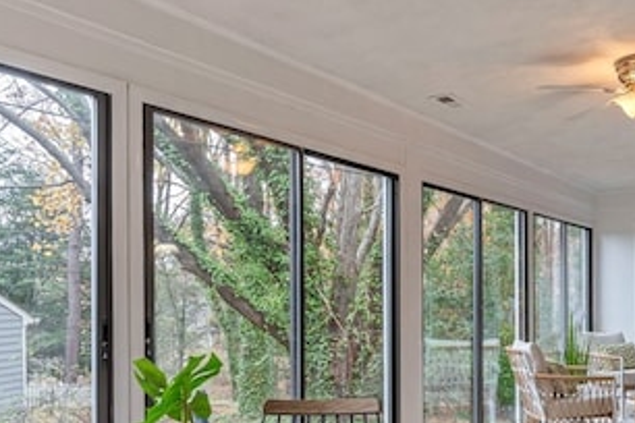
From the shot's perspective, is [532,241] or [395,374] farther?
[532,241]

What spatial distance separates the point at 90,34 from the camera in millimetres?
2653

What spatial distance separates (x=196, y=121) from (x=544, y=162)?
11.4 ft

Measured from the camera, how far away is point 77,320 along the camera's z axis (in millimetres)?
2563

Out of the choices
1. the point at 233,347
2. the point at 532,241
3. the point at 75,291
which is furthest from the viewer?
the point at 532,241

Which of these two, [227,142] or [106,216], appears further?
[227,142]

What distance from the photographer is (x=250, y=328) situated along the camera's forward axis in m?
3.17

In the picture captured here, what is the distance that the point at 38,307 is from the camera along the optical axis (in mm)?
2505

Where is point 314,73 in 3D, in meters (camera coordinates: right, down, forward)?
(0.01, -0.69, 3.46)

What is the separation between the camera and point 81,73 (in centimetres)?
263

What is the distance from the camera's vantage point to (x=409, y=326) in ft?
13.2

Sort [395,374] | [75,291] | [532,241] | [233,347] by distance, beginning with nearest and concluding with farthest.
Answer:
[75,291], [233,347], [395,374], [532,241]

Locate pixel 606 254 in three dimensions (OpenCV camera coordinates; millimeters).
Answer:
(3282, 464, 6859)

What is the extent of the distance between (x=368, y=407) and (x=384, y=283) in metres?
1.80

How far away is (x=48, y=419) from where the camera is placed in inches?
97.7

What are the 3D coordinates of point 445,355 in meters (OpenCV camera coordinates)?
(0.92, 1.04, 4.49)

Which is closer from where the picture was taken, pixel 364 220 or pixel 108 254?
pixel 108 254

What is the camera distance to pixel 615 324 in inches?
265

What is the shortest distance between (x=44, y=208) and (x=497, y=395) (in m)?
3.82

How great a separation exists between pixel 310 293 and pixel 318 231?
35cm

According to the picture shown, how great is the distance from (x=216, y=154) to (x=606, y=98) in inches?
85.5

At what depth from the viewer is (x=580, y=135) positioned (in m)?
4.52

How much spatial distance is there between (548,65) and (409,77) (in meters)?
0.73
